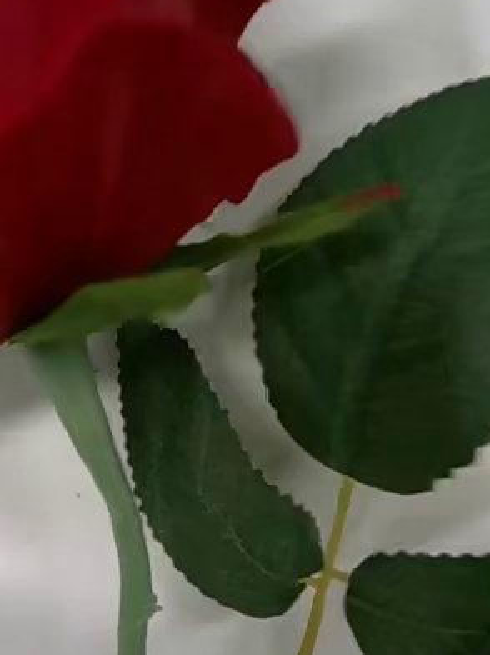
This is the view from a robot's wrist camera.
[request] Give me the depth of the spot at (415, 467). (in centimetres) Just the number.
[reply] 9.3
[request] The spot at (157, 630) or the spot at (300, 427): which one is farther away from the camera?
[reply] spot at (157, 630)
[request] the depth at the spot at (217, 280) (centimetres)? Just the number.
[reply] 11.1
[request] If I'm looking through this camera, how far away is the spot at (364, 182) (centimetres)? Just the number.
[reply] 10.3
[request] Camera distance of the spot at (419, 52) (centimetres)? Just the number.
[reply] 10.9
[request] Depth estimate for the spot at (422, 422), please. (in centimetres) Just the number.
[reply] 9.1
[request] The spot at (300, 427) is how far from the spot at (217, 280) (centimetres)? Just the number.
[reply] 2.8
